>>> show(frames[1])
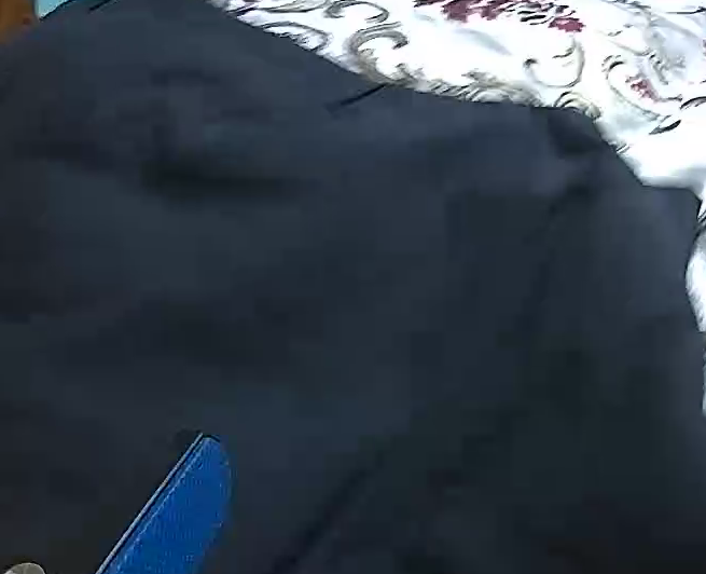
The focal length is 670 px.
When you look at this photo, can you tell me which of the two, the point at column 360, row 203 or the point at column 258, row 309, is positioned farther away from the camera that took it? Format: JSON {"result": "point at column 360, row 203"}
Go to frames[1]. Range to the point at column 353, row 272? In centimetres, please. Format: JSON {"result_cm": 20.9}
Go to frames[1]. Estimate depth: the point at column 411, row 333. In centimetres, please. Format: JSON {"result_cm": 19.7}
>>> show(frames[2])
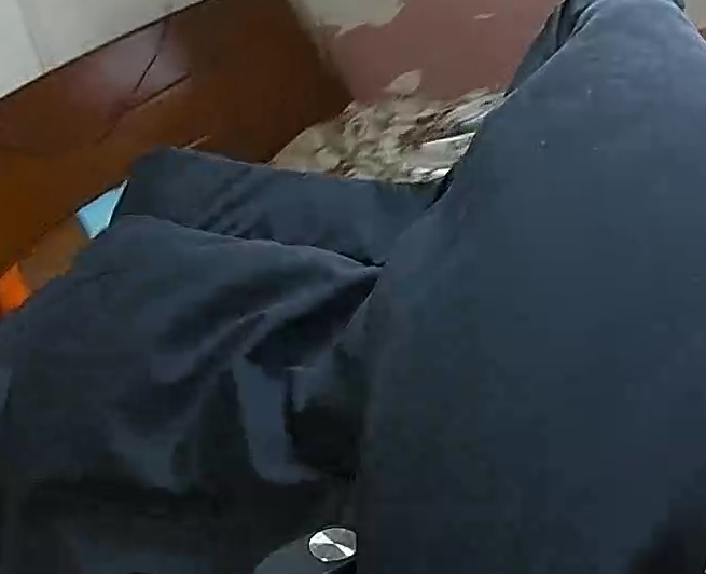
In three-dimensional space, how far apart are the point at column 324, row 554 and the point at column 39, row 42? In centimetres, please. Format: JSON {"result_cm": 158.7}
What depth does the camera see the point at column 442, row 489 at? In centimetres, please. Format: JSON {"result_cm": 7.4}
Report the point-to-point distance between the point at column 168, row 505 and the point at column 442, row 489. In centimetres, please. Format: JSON {"result_cm": 9.4}
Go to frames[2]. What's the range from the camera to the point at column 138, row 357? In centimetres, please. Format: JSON {"result_cm": 16.7}
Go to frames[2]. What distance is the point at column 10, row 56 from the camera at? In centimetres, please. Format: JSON {"result_cm": 131.9}
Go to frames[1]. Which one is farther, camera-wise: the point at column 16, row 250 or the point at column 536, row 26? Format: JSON {"result": "point at column 536, row 26"}
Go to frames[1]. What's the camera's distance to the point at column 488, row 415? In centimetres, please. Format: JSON {"result_cm": 17.7}
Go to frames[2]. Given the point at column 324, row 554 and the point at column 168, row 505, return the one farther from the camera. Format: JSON {"result": "point at column 168, row 505"}
